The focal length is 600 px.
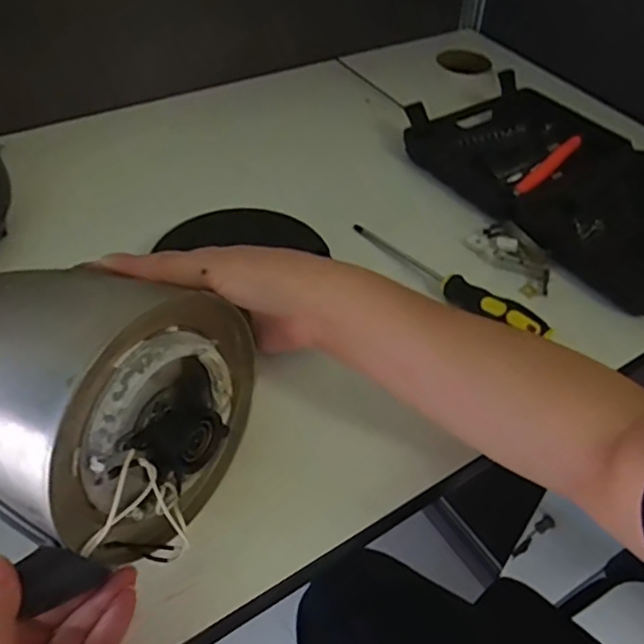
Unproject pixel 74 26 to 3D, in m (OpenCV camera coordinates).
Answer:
(-0.289, -0.346, 0.776)

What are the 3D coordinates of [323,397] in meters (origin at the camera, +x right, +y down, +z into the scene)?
(0.002, 0.057, 0.437)

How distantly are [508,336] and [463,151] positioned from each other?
1.186 ft

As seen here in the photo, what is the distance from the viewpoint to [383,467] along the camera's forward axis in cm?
41.5

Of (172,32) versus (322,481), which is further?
(172,32)

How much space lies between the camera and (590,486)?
13.08 inches

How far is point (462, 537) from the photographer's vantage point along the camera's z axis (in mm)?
1051

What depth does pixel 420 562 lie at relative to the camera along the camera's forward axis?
1.105 metres

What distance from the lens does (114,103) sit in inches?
33.26

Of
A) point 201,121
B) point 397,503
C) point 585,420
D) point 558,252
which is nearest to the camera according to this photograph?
point 585,420

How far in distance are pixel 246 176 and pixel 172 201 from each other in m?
0.100

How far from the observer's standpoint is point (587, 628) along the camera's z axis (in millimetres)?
609

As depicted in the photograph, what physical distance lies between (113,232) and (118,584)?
21.12 inches

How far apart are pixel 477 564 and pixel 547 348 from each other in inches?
32.50

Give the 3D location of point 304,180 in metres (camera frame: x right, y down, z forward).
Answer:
(-0.017, -0.161, 0.714)

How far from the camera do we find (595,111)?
78.7 cm

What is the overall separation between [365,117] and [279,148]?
117 mm

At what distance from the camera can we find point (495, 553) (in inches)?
39.27

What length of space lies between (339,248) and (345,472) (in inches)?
9.87

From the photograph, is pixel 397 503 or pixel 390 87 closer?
pixel 397 503

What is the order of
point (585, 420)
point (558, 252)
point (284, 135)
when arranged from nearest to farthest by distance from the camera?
point (585, 420)
point (558, 252)
point (284, 135)

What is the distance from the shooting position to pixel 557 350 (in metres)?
0.350

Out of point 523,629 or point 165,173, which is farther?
point 165,173
